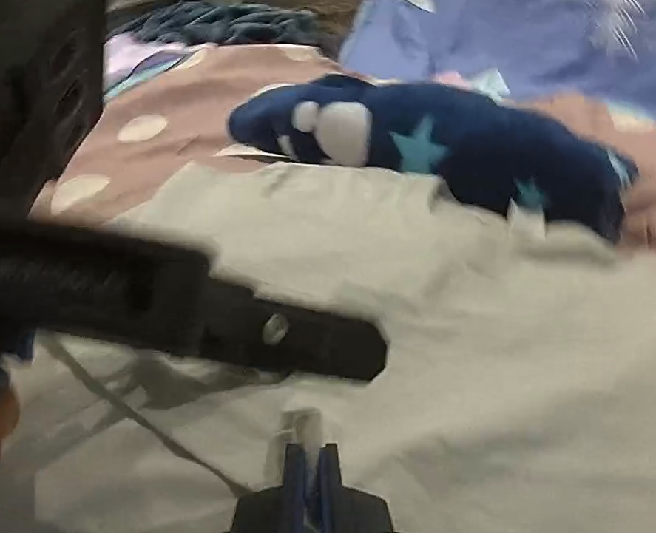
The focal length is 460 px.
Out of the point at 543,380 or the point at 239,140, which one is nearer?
the point at 543,380

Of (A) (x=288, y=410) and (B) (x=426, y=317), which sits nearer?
(A) (x=288, y=410)

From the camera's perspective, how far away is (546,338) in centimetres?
17.6

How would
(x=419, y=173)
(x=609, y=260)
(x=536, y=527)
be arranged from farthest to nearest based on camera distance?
(x=419, y=173)
(x=609, y=260)
(x=536, y=527)

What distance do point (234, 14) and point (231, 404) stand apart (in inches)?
45.23

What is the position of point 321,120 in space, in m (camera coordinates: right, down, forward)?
(-0.005, -0.133, 0.396)

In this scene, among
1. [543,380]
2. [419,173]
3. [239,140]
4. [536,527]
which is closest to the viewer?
[536,527]

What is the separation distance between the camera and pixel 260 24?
38.92 inches

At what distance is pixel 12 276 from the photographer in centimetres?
6.0

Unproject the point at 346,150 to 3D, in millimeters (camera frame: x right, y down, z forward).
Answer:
(16, -102, 387)

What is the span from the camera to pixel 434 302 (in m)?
0.201

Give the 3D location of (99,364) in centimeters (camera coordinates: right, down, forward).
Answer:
(-10.5, 4.2, 18.7)

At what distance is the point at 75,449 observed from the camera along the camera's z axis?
153 mm

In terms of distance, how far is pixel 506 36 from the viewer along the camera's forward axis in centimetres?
79.3

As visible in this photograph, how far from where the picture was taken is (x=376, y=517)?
0.288ft

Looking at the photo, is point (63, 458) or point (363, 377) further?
point (63, 458)

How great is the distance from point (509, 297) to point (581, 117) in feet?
1.411

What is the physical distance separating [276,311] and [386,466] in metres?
0.071

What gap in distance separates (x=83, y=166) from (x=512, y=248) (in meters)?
0.500

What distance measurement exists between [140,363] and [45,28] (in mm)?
145

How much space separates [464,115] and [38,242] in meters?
0.320

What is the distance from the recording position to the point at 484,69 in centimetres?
81.6

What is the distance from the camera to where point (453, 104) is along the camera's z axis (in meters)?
0.336
